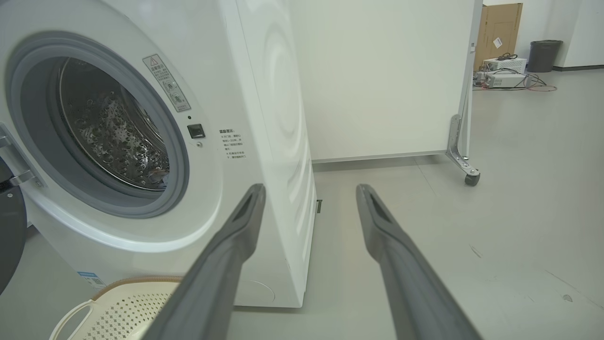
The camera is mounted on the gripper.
How far is pixel (223, 169) away from pixel (472, 124), in m? Tell me briefly. Answer: Straight line: 1.559 m.
I need to know: is pixel (176, 322) nearer the camera than pixel (352, 58) is? Answer: Yep
How far apart are pixel (469, 249) and pixel (233, 241) in real space, point to point, in m? Tell me briefly. Answer: About 0.767 m apart.
Can you tell how much farther the camera is from pixel (469, 249) than from pixel (223, 169), in m? Tell me briefly. Answer: 0.285 m more distance.
Checking: how far is pixel (176, 322) from pixel (354, 224), in m? Tell me briefly. Answer: Around 0.786 m.
